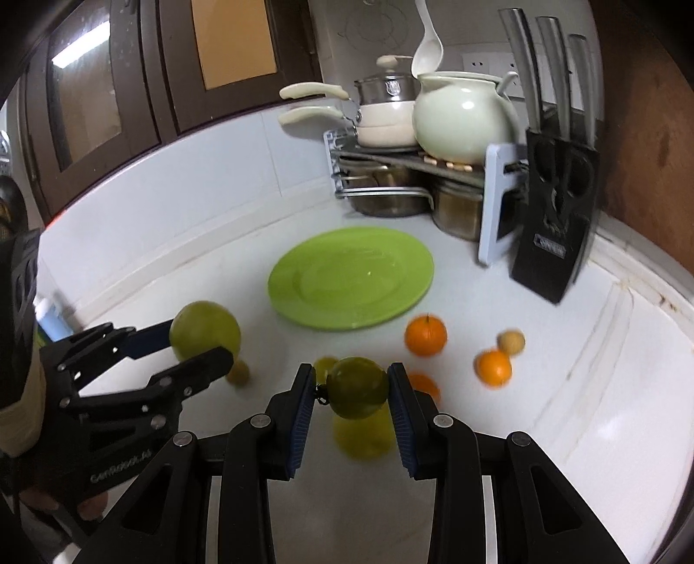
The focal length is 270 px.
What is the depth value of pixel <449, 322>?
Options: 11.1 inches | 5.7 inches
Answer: 11.1 inches
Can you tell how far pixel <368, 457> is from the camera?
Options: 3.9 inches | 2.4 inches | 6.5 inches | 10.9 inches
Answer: 6.5 inches
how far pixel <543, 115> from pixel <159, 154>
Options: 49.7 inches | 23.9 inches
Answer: 23.9 inches
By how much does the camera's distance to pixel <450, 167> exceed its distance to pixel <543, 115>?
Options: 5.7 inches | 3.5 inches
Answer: 5.7 inches
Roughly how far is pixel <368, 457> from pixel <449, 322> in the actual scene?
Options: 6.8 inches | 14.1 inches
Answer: 6.8 inches
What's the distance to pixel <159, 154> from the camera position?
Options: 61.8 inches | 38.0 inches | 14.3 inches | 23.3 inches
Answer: 14.3 inches
